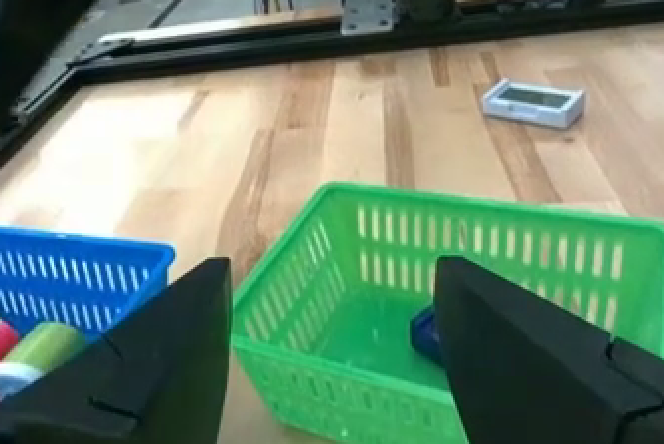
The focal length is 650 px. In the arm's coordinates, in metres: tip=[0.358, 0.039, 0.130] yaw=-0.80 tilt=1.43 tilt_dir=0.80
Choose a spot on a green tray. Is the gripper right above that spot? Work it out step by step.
Green tray: at (336, 289)
Spot straight below the gripper: below the image
Offset right in the image ~ -0.005 m
Offset up in the image ~ 0.160 m
Image right, in the arm's axes = (cos(yaw), sin(yaw)) = (cos(-0.80), sin(-0.80)) = (0.697, -0.717)
Image up, in the arm's axes = (-sin(yaw), cos(yaw)) = (0.717, 0.697)
Move = offset right * image right + offset up * image up = -0.005 * (0.697, -0.717) + 0.160 * (0.717, 0.697) = (0.111, 0.115) m
Target = tip + move = (0.358, 0.039) + (0.111, 0.115) = (0.469, 0.154) m
Distance to move = sqrt(0.111**2 + 0.115**2) = 0.160 m
Lined up (within 0.02 m)? 0.160 >= 0.02, so no
